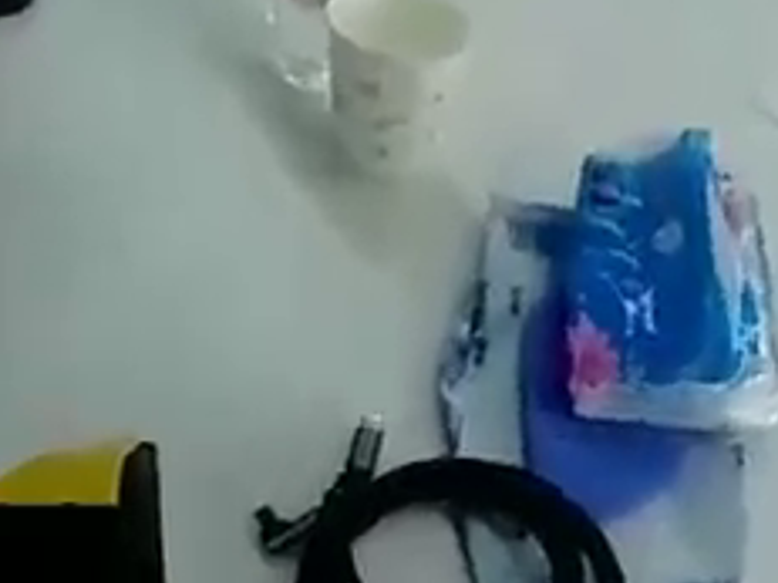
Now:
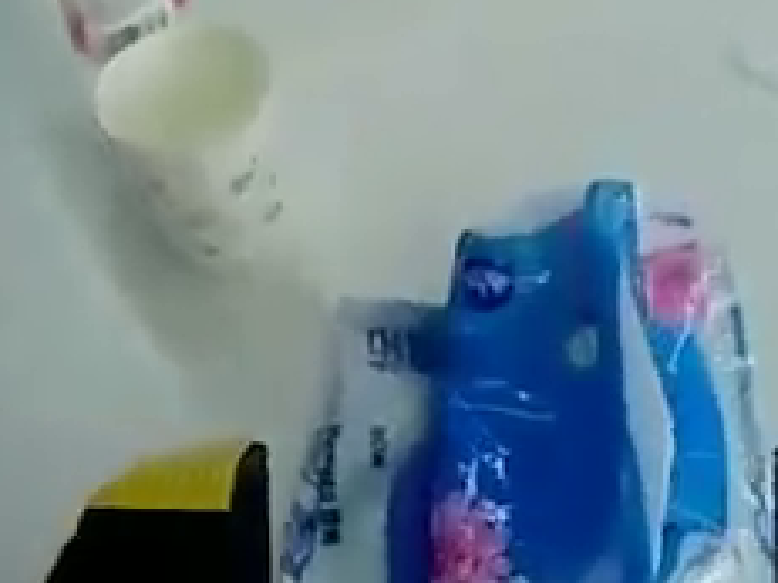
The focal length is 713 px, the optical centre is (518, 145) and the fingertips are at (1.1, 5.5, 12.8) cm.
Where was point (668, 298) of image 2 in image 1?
[725, 216]
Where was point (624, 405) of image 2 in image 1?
[710, 261]
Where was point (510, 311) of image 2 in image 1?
[618, 212]
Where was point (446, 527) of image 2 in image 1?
[579, 342]
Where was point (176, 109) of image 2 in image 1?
[401, 34]
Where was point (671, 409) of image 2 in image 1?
[736, 271]
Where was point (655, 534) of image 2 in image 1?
[731, 339]
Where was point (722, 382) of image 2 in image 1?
[754, 284]
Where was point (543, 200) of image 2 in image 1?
[643, 141]
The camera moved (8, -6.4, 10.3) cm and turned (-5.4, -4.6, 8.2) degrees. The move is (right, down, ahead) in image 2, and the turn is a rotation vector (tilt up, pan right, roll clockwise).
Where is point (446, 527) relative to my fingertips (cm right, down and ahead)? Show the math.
In image 1: (579, 342)
Lens distortion: too large to triangulate
Depth ≈ 18.7 cm
Right of the camera ≈ -2.1 cm
Down from the camera ≈ 11.2 cm
Offset = (right, down, depth) - fingertips = (-2.1, 11.2, 18.7) - (1.1, 5.5, 12.8) = (-3.2, 5.7, 5.9) cm
Between the fingers? no
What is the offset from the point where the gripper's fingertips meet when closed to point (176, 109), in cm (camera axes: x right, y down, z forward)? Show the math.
In image 1: (401, 34)
Lens distortion: too large to triangulate
Depth ≈ 23.1 cm
Right of the camera ≈ -12.1 cm
Down from the camera ≈ -1.3 cm
Offset = (right, down, depth) - fingertips = (-12.1, -1.3, 23.1) - (1.1, 5.5, 12.8) = (-13.2, -6.8, 10.3) cm
Between the fingers? no
